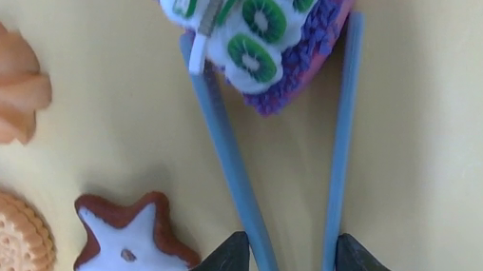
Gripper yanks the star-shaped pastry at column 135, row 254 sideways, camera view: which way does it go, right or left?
right
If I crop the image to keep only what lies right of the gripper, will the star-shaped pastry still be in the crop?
no
